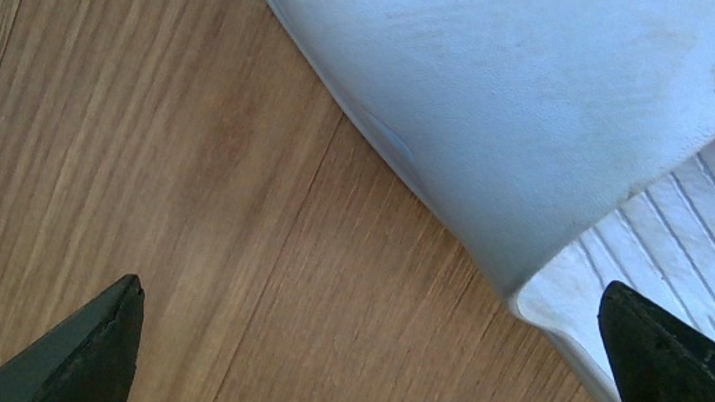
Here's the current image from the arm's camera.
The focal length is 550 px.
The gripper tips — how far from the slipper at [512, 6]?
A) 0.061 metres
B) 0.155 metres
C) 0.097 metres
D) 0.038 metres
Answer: A
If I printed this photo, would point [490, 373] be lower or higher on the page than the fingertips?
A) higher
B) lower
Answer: B
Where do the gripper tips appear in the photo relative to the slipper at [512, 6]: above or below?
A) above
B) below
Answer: B
